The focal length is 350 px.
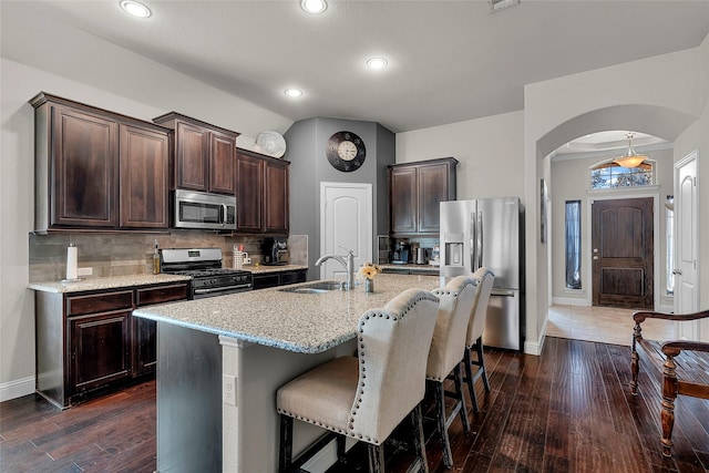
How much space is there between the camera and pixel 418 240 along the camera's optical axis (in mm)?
5426

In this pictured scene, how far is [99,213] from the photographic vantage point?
299 cm

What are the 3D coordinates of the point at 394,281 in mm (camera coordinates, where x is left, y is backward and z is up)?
(-347, -3035, -390)

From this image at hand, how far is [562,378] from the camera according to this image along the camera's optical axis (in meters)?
3.21

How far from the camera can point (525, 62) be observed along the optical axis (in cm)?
343

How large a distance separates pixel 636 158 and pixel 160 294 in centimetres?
596

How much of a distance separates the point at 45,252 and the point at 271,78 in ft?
8.57

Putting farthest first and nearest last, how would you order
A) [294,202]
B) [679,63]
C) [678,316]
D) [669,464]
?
[294,202]
[679,63]
[678,316]
[669,464]

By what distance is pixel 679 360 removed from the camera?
246 centimetres

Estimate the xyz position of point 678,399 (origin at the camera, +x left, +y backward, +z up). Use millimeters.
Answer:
(-2596, -2832, -1304)

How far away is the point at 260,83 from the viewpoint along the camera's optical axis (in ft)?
12.7

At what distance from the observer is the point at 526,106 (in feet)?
13.0

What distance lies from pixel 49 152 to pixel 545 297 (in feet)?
18.6

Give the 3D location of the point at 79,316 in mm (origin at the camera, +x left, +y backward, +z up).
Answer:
(2068, -2656, -599)

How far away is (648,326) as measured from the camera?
4.99 metres

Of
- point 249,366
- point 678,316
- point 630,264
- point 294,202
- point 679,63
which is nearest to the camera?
point 249,366

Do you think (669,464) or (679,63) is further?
(679,63)

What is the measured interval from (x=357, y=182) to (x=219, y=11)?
2762mm

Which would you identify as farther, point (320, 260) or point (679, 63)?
point (679, 63)

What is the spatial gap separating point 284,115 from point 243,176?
3.69 ft

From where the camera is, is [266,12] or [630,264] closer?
[266,12]

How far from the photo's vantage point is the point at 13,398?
2771 millimetres

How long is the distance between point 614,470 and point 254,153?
4.40 m
